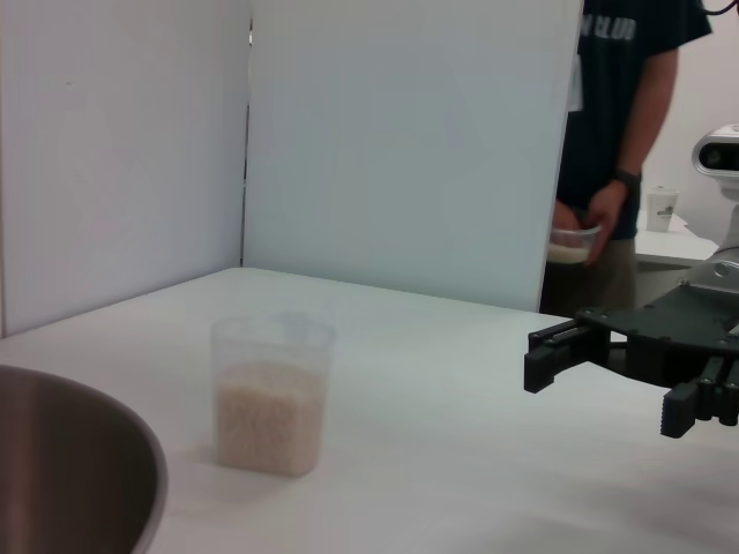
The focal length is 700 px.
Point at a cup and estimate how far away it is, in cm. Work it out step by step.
Pixel: (273, 360)
Edges: (214, 394), (326, 394)
Size in pixels = 326 - 214 = 112 px
Physical size ≈ 6.0 cm
Depth = focal length * physical size / size in pixels = 700 * 6.0 / 112 = 37.5 cm
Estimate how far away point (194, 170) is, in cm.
76.3
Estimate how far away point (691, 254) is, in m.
1.59
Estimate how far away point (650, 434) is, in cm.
47.9
